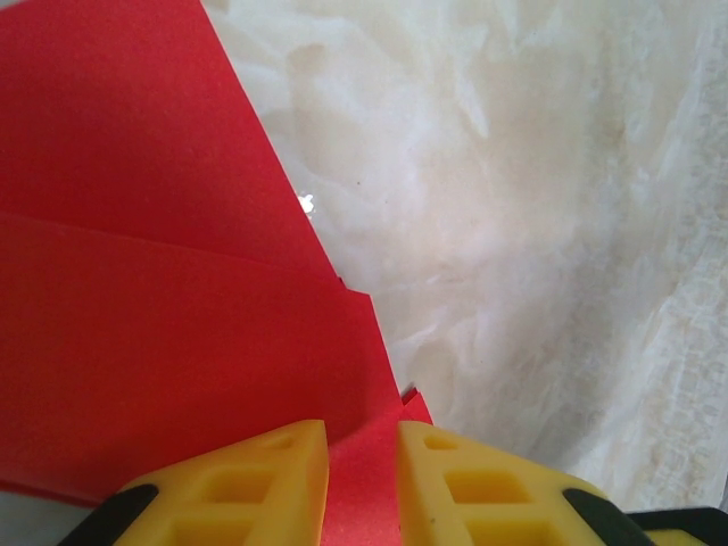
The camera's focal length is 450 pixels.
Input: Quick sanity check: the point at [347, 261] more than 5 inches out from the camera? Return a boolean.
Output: false
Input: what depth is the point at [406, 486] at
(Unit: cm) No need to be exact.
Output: 8 centimetres
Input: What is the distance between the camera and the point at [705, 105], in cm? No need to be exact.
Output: 22 centimetres
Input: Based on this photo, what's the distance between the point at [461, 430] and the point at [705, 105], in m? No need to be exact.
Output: 0.21 metres
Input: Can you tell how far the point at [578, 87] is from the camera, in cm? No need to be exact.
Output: 14 centimetres
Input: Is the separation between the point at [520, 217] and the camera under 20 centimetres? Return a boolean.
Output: true
